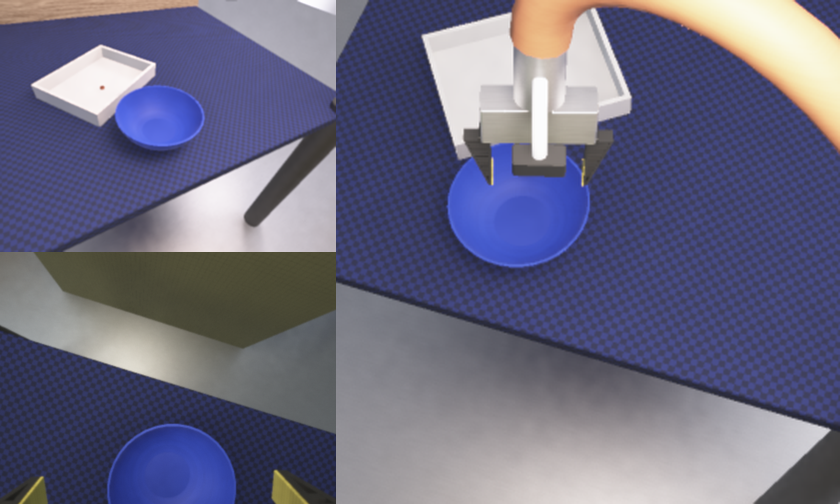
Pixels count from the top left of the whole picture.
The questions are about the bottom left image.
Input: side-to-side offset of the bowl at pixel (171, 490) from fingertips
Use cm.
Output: right 3 cm
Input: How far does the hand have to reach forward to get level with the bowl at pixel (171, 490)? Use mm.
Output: 269 mm
